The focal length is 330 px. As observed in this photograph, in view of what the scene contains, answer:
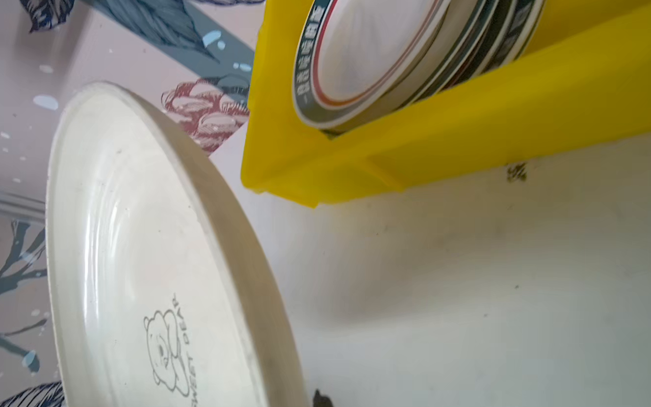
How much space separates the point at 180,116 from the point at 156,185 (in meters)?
0.458

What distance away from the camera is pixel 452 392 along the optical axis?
0.215 meters

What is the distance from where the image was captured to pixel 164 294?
0.456 ft

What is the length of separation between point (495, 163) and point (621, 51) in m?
0.108

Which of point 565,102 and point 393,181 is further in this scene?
point 393,181

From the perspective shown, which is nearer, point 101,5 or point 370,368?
point 370,368

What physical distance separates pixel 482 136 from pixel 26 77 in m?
0.588

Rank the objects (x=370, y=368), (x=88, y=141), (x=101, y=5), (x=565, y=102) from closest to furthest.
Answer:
1. (x=88, y=141)
2. (x=565, y=102)
3. (x=370, y=368)
4. (x=101, y=5)

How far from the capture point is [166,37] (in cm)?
42.0

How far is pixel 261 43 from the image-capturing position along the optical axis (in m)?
0.323

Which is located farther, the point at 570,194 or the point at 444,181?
the point at 444,181

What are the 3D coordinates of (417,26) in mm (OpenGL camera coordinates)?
(56, 102, -217)

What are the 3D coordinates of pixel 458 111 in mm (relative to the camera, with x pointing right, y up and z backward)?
(61, 40, -163)

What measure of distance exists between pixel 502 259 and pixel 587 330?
0.177 feet

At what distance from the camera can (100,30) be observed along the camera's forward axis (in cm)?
40.4

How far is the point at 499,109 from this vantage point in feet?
0.510

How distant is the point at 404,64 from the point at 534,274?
0.466 feet

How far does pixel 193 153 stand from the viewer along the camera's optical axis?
83mm

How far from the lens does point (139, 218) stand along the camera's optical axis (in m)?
0.144

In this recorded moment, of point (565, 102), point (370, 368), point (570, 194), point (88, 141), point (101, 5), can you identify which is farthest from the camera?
point (101, 5)

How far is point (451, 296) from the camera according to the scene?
0.234 meters

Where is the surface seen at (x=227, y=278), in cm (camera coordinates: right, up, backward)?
(-1.9, -1.4, -6.3)

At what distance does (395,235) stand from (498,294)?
0.087 metres
